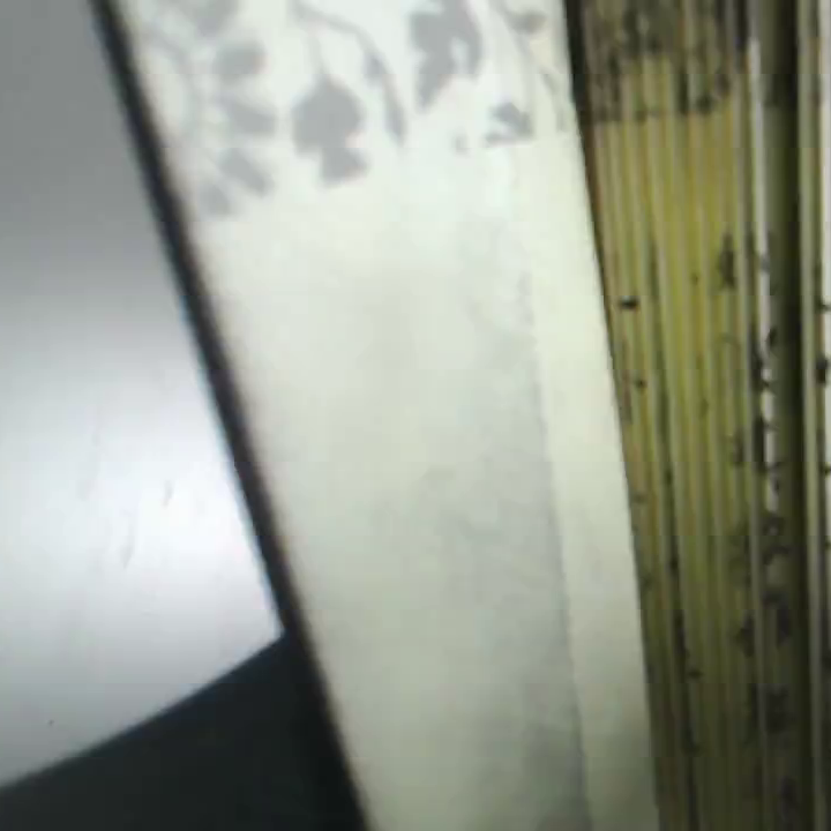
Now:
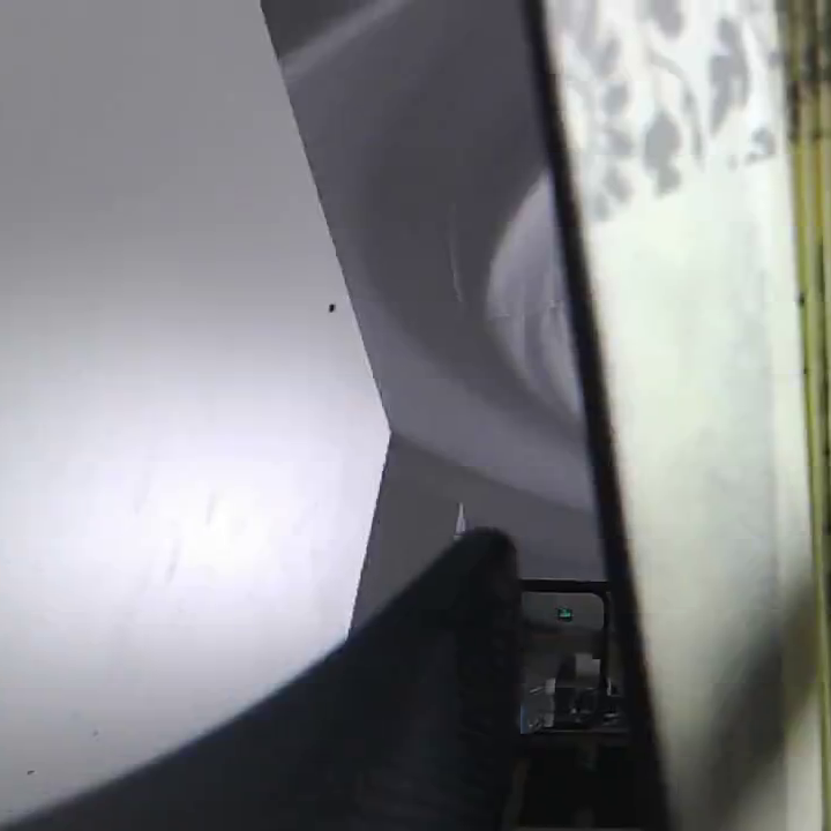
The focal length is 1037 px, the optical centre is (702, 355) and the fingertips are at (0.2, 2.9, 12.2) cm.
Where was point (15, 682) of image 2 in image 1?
out of view
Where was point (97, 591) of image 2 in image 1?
[45, 582]
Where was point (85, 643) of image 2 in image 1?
[28, 637]
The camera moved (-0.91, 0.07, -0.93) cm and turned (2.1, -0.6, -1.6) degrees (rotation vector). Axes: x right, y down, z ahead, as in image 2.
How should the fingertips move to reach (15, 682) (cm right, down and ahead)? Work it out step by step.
In image 1: out of view, so can't triangulate
Depth by eye ~ 27.1 cm
Right of the camera ~ -17.8 cm
Down from the camera ~ 8.5 cm
Offset = (right, down, depth) - fingertips = (-17.8, 8.5, 27.1) - (0.2, 2.9, 12.2) = (-18.0, 5.6, 14.9) cm
Between the fingers? no
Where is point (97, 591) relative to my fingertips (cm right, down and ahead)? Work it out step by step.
In image 1: (45, 582)
Lens distortion: small
With the camera's turn undone = (45, 582) rotated by (-2.1, 0.6, 1.6) degrees = (48, 602)
Shift in x = 48 - 97 = -49 px
Pixels from centre = 48 - 702 = -654 px
Depth = (focal length * move right - pixels from centre * move ahead) / shift = (1037 * (-0.91) - (-654) * (-0.93)) / (-49) = (-943.67 - 608.22) / (-49) = -1551.89 / (-49) = 31.7 cm
Right of the camera ~ -18.3 cm
Down from the camera ~ 7.1 cm
Offset = (right, down, depth) - fingertips = (-18.3, 7.1, 31.7) - (0.2, 2.9, 12.2) = (-18.5, 4.2, 19.5) cm
Between the fingers? no
